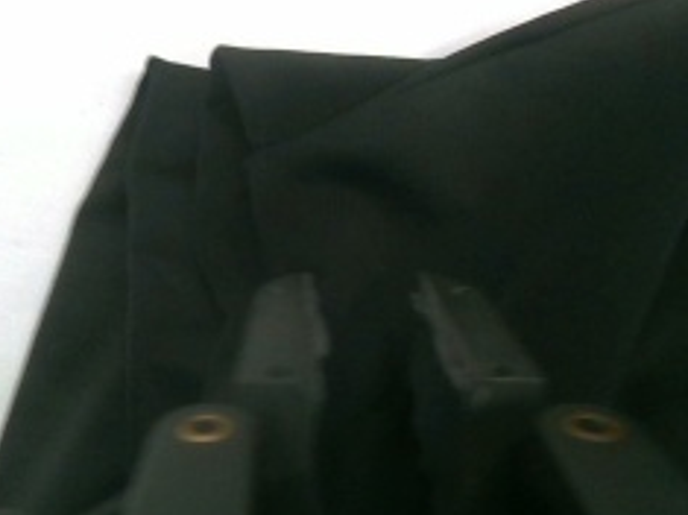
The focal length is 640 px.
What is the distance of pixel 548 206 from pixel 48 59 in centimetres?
11.1

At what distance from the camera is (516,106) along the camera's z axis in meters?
0.149

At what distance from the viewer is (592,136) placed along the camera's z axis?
15.2cm

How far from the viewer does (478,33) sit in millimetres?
166

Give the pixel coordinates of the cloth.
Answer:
(499, 203)

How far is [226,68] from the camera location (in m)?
0.129

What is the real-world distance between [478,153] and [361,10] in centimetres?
5.3

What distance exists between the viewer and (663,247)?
138 mm

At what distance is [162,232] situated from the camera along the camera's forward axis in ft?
0.336

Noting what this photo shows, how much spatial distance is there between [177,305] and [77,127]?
0.055 m

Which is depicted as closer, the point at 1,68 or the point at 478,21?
the point at 1,68

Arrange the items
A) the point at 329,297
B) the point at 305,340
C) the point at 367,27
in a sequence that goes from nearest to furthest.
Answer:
1. the point at 305,340
2. the point at 329,297
3. the point at 367,27

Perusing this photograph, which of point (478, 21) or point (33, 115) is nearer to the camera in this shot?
point (33, 115)

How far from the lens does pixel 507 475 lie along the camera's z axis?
0.242 ft

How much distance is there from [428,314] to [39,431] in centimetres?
5.6

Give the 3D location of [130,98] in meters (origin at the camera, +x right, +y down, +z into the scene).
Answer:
(-0.043, -0.032, 0.127)

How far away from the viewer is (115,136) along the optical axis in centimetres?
11.8

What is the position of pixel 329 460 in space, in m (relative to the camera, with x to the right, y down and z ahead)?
(-0.002, 0.029, 0.089)
